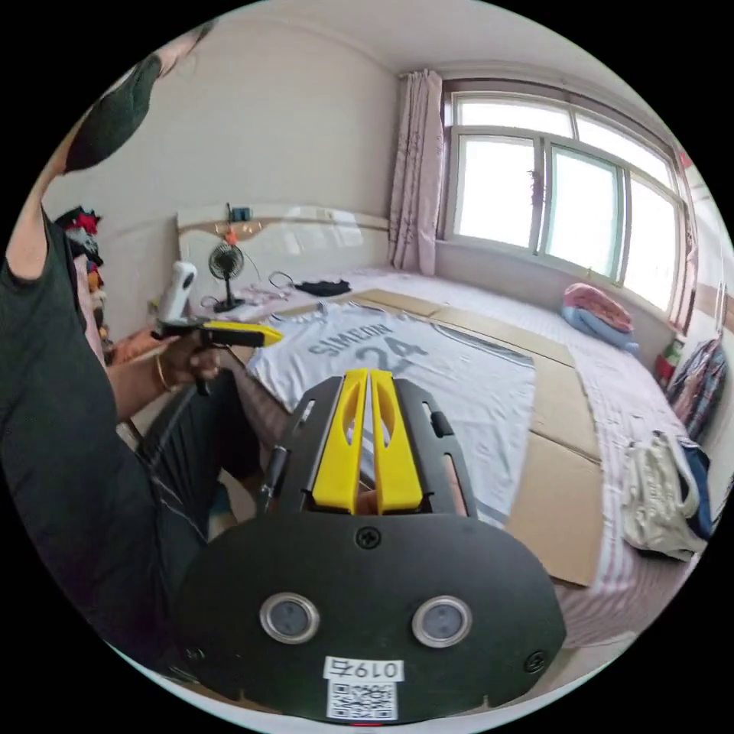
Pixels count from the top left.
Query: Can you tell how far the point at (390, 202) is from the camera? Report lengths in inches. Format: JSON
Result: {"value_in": 90.6}
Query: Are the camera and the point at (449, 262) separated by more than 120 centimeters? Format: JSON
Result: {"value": true}
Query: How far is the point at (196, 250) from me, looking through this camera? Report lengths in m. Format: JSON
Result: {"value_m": 1.062}
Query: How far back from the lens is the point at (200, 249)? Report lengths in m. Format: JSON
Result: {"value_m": 1.078}
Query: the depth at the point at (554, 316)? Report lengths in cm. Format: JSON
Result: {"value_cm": 156.0}
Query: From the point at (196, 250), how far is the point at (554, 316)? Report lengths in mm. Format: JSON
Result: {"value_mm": 3040}
